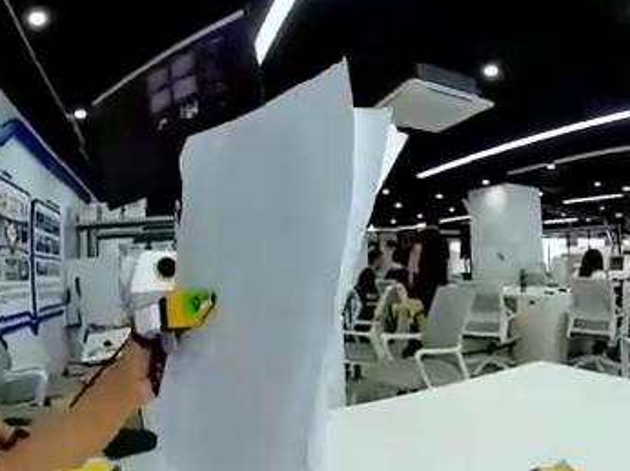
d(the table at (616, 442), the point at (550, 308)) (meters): 3.1
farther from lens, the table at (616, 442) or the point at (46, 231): point at (46, 231)
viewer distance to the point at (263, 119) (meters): 0.2
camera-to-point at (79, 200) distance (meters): 4.8
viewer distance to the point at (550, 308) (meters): 3.0
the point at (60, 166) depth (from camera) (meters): 3.8
